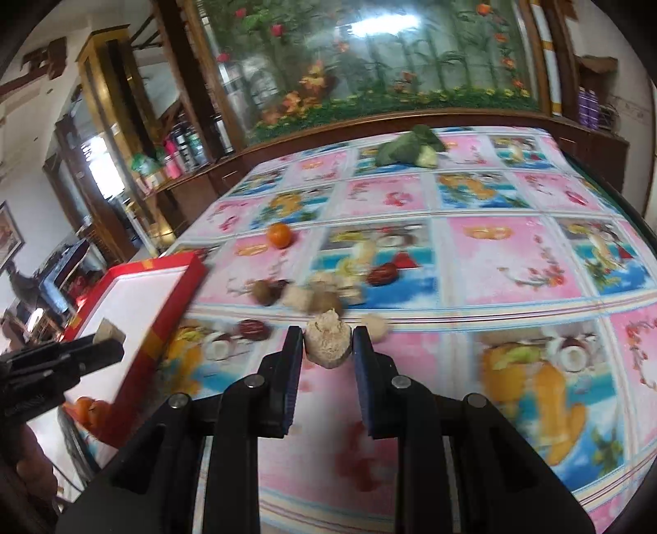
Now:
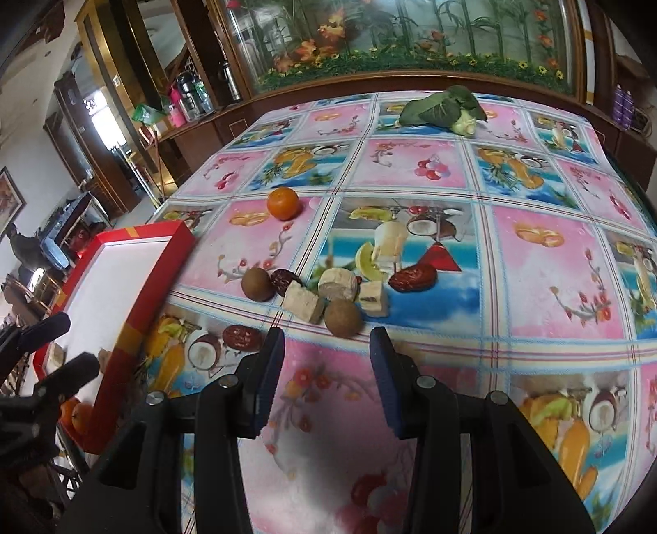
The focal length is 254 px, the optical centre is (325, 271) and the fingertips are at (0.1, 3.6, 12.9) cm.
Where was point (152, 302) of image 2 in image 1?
[171, 317]
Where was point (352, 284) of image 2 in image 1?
[336, 282]
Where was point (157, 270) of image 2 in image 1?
[176, 289]
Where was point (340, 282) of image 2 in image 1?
[326, 280]
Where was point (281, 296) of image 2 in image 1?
[282, 299]
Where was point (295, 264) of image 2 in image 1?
[292, 276]
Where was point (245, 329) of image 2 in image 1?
[252, 322]
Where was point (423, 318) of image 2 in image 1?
[391, 301]
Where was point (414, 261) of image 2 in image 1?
[384, 264]
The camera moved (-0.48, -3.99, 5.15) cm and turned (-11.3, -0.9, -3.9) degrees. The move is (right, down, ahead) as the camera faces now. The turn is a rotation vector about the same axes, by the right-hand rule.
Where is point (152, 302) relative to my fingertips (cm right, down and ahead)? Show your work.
In image 1: (171, 317)
Lens distortion: large, but it has little effect on this depth
With the camera's turn undone = (171, 317) rotated by (11.3, 0.9, 3.9) degrees = (177, 256)
Parallax in y = 256 - 302 = -46 px
Pixels from centre = 256 - 271 = -15 px
Depth = (focal length × move down - pixels from centre × move ahead) / parallax = (254 × (-3.99) - (-15) × 5.15) / (-46) = (-1013.46 - (-77.25)) / (-46) = -936.21 / (-46) = 20.4 cm
Right of the camera ≈ -17.0 cm
Down from the camera ≈ 3.1 cm
From the fingertips = (right, down, depth) - fingertips = (-17.0, 3.1, 20.4) - (0.1, 3.6, 12.9) = (-17.1, -0.5, 7.5) cm
Between the fingers? no
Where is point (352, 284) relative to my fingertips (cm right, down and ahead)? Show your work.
In image 1: (336, 282)
Lens distortion: small
With the camera's turn undone = (336, 282) rotated by (11.3, 0.9, 3.9) degrees = (341, 232)
Parallax in y = 232 - 284 = -52 px
Pixels from centre = 232 - 271 = -39 px
Depth = (focal length × move down - pixels from centre × move ahead) / parallax = (254 × (-3.99) - (-39) × 5.15) / (-52) = (-1013.46 - (-200.85)) / (-52) = -812.61 / (-52) = 15.6 cm
Right of the camera = (x - centre x) × depth / focal length = (352 - 325) × 15.6 / 254 = 1.7 cm
Down from the camera = (y - centre y) × depth / focal length = (284 - 271) × 15.6 / 254 = 0.8 cm
From the fingertips = (right, down, depth) - fingertips = (1.7, 0.8, 15.6) - (0.1, 3.6, 12.9) = (1.6, -2.8, 2.7) cm
Between the fingers? no
